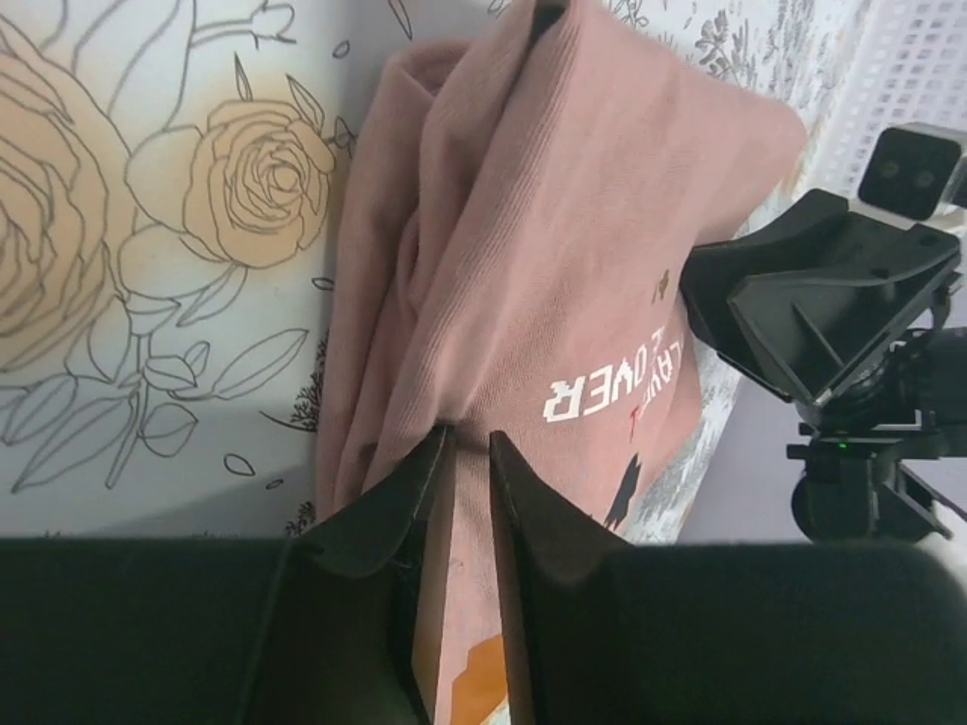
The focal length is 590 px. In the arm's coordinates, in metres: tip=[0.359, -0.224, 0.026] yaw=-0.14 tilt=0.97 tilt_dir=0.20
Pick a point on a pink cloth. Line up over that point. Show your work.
Pink cloth: at (538, 182)
Going straight down, the gripper lands at: (425, 419)
Offset right in the image ≈ 0.002 m
Offset up in the image ≈ 0.067 m
Image right, in the arm's axes = (cos(yaw), sin(yaw)) = (cos(-0.14), sin(-0.14)) = (0.990, -0.140)
Image up, in the arm's axes = (-sin(yaw), cos(yaw)) = (0.140, 0.990)
Move = offset right × image right + offset up × image up = 0.002 × (0.990, -0.140) + 0.067 × (0.140, 0.990) = (0.011, 0.066) m
Goal = tip + move = (0.359, -0.224) + (0.011, 0.066) = (0.370, -0.158) m
Length of the move = √(0.011² + 0.066²) = 0.067 m
Lined up to begin with (within 0.02 m)? 0.067 ≥ 0.02, so no
